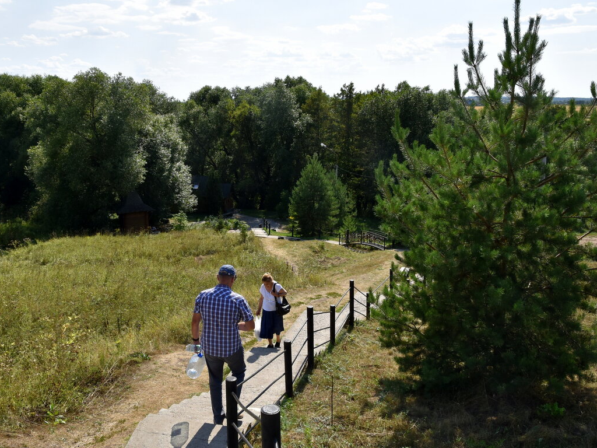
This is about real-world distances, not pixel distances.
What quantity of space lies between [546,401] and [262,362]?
408 cm

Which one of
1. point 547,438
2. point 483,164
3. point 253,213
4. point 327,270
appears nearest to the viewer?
point 547,438

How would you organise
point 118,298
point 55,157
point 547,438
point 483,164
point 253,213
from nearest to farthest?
point 547,438, point 483,164, point 118,298, point 55,157, point 253,213

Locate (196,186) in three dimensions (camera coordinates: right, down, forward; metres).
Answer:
(-10.92, -3.95, 46.95)

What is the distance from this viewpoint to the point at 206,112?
58461 mm

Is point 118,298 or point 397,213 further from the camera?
point 118,298

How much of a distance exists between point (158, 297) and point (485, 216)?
30.7 ft

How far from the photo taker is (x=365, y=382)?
6.93 m

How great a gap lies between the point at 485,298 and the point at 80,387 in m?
5.69

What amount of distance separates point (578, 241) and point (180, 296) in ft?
32.1

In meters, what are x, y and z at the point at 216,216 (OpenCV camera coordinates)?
(-7.92, -0.70, 42.58)

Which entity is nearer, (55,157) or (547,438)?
(547,438)

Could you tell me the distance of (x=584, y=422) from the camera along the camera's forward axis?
17.9 feet

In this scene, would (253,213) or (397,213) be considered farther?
(253,213)

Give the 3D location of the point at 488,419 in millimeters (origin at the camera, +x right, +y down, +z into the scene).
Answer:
(2351, 2422, 5623)

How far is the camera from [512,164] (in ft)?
19.1

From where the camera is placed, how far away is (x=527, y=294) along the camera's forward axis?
19.1 feet

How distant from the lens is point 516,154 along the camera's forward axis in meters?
5.73

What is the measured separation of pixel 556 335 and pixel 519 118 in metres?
2.93

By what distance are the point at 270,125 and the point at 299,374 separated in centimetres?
4116

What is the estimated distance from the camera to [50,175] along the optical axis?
92.4 ft

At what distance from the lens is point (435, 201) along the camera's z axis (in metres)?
6.35

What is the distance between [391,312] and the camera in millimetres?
6321
